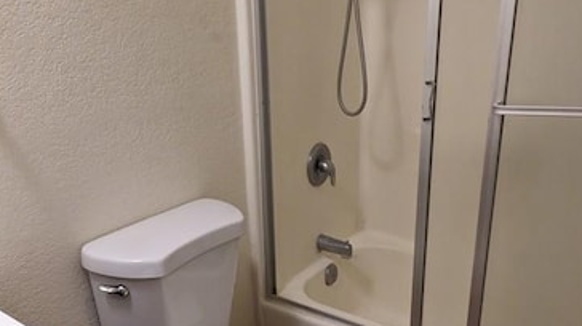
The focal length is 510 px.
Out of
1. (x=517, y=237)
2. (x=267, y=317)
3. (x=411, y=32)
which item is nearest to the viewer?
(x=517, y=237)

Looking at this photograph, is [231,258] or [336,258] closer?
[231,258]

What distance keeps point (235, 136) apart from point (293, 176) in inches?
12.3

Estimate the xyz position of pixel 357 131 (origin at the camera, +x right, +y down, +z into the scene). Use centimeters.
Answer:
(27, -12, 223)

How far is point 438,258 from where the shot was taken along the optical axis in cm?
172

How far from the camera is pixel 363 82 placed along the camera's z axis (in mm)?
2123

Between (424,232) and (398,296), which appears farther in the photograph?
(398,296)

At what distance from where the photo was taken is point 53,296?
1.11 meters

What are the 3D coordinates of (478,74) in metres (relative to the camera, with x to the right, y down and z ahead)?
(0.64, -0.30, 1.96)

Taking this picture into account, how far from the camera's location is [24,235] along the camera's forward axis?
40.7 inches

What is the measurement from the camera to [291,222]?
1.85m

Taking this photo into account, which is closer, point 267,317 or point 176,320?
point 176,320

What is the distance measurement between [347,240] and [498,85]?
3.40ft

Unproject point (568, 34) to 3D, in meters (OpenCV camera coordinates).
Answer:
(0.65, -0.30, 1.38)

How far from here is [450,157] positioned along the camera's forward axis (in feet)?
6.52

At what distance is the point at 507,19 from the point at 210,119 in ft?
2.52

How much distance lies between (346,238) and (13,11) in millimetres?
1567

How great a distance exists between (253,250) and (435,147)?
2.54ft

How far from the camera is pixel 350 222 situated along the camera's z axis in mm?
2242

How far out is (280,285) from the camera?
5.88 ft

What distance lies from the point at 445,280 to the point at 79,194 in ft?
3.64

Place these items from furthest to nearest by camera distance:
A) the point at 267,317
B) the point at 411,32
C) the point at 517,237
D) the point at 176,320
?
the point at 411,32
the point at 267,317
the point at 517,237
the point at 176,320

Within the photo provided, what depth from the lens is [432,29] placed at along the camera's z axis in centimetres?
138
